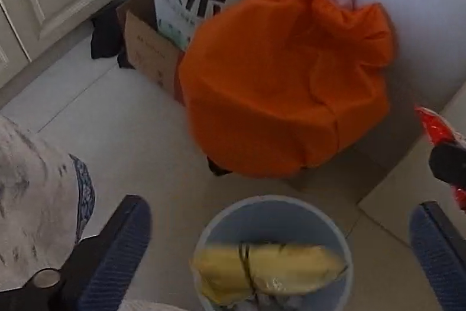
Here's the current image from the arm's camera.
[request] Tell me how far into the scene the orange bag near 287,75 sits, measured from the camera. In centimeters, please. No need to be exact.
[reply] 62 cm
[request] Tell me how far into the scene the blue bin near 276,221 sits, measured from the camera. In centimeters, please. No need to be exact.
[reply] 65 cm
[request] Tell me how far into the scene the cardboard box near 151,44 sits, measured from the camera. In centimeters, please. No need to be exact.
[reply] 85 cm
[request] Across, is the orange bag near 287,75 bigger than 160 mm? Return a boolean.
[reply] True
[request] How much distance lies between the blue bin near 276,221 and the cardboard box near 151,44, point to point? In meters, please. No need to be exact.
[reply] 0.51 m
